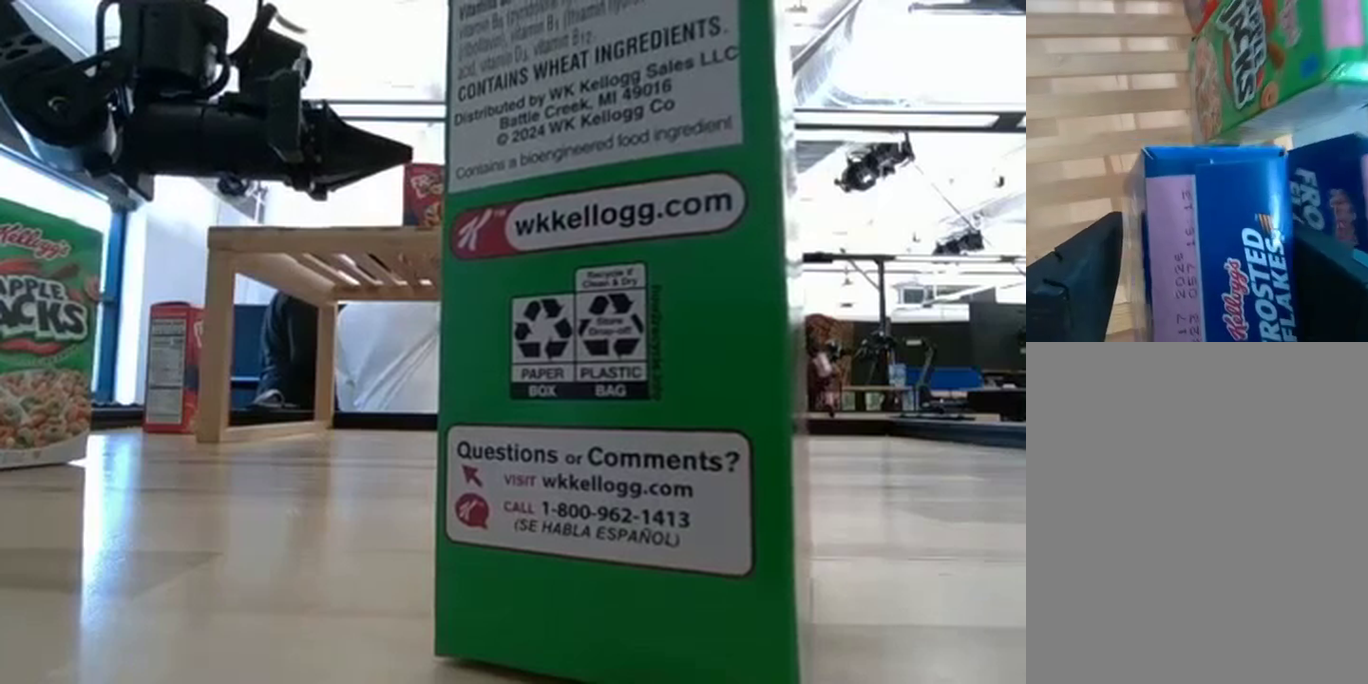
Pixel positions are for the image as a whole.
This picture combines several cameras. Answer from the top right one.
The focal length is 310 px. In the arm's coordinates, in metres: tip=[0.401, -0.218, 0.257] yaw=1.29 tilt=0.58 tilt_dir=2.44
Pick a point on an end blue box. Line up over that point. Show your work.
End blue box: at (1216, 256)
Where the gripper would land: (1198, 223)
Error right in the image ≈ -0.007 m, ignoring height (the point only appears right of the landing spot because of the viewpoint)
Error up in the image ≈ -0.008 m
Image right, in the arm's axes = (cos(yaw), sin(yaw)) = (cos(1.29), sin(1.29)) = (0.277, 0.961)
Image up, in the arm's axes = (-sin(yaw), cos(yaw)) = (-0.961, 0.277)
Move = error right × image right + error up × image up = -0.007 × (0.277, 0.961) + (-0.008) × (-0.961, 0.277) = (0.006, -0.009) m
Target = tip + move = (0.401, -0.218) + (0.006, -0.009) = (0.407, -0.227) m
Length of the move = √(0.006² + (-0.009)²) = 0.011 m
Lined up before the move (within 0.02 m)? 0.011 < 0.02, so yes
